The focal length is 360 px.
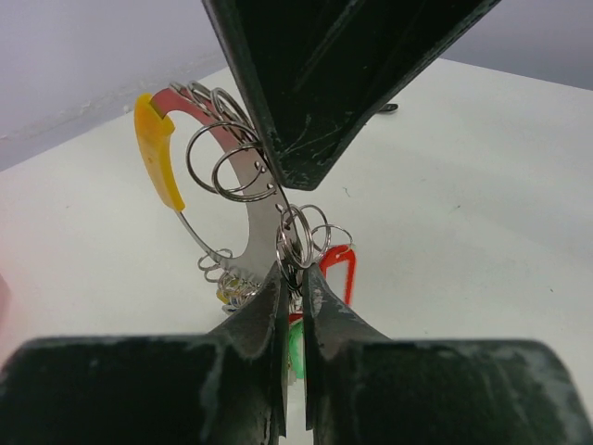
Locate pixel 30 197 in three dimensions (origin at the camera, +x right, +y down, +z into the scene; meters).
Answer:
(-0.327, -0.030, 0.430)

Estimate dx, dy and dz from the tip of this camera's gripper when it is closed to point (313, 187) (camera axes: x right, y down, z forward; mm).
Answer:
(6, -29, -40)

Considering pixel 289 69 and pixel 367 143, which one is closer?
pixel 289 69

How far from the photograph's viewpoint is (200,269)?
0.325m

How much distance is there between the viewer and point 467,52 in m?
0.614

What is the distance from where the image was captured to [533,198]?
351 mm

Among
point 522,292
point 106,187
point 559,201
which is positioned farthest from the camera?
point 106,187

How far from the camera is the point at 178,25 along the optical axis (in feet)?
1.910

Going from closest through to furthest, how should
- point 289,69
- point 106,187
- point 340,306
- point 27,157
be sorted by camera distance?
1. point 289,69
2. point 340,306
3. point 106,187
4. point 27,157

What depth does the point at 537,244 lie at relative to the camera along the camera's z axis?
1.022 feet

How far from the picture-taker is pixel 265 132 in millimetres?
86

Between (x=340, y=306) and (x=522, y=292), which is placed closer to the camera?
(x=340, y=306)

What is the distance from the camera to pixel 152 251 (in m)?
0.347

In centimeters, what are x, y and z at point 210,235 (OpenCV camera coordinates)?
(-9.0, 1.4, 35.5)

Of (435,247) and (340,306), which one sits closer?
(340,306)

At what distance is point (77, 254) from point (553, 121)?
0.560 meters

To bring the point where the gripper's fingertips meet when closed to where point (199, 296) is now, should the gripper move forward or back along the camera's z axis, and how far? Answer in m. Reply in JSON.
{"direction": "forward", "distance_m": 0.156}

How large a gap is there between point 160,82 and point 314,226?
426 mm

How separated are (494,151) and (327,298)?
38.7 cm

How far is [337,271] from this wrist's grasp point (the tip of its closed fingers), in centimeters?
16.5

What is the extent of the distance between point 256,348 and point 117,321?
27.5 cm

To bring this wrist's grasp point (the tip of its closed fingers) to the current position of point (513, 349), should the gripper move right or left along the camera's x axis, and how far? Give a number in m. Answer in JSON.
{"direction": "right", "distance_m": 0.022}

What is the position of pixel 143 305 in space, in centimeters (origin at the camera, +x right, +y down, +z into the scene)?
(-13.4, 7.1, 30.3)

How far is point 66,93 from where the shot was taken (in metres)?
0.509

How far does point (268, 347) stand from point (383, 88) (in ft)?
0.206

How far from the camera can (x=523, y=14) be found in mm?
536

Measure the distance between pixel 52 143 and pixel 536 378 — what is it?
24.56 inches
